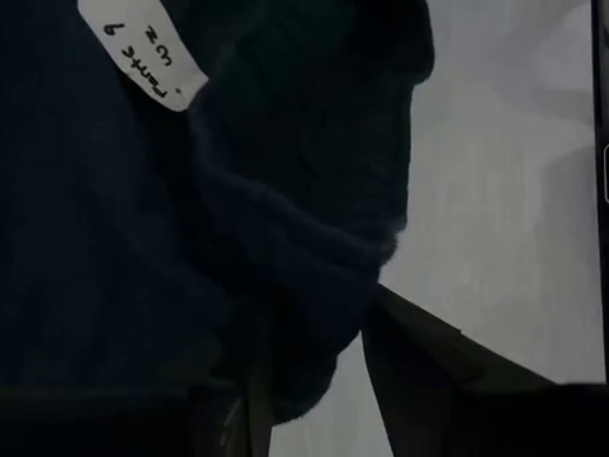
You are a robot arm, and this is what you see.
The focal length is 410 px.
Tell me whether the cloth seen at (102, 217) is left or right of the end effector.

Left

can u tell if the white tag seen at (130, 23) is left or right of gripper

Left

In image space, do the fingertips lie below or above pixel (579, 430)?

Above

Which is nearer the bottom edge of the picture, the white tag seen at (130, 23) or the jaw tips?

The jaw tips

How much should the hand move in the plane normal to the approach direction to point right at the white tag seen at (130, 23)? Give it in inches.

Left by 2.9 in, then up by 3.1 in

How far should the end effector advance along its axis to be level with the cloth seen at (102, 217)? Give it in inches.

2.1 in

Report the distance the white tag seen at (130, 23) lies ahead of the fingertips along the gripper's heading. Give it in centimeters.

8.3 cm

